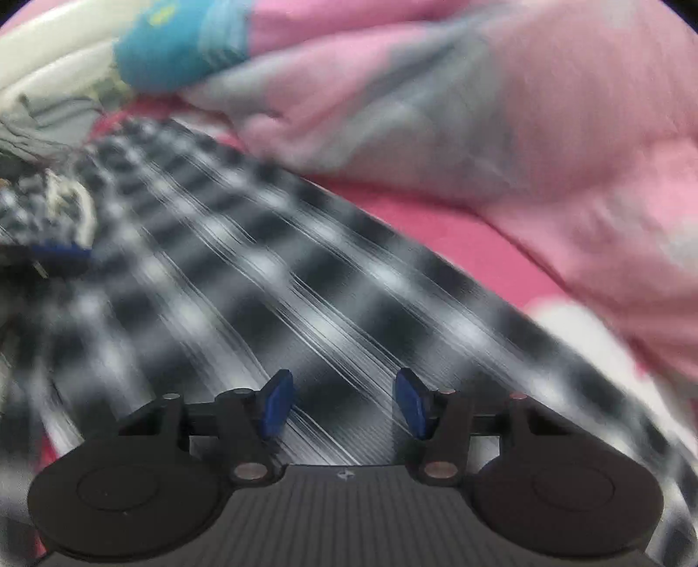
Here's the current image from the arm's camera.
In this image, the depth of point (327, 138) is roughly 22.0 cm.
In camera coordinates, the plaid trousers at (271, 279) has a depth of 18.5 cm.
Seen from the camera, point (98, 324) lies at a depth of 15.6 cm.
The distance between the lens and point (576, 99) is 13.4 cm.
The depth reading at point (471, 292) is 17.7 cm.
